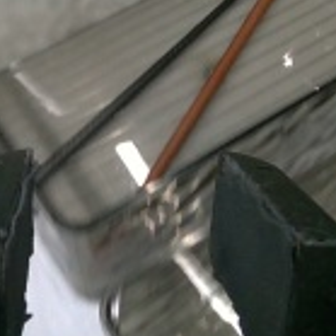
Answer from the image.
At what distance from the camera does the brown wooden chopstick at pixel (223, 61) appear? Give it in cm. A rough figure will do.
30
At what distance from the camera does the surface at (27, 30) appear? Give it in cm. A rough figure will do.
29
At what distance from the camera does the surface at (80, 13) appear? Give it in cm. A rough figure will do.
31
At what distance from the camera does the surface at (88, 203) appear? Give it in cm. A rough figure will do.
25
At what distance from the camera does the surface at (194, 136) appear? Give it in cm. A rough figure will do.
28
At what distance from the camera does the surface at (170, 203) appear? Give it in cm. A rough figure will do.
19
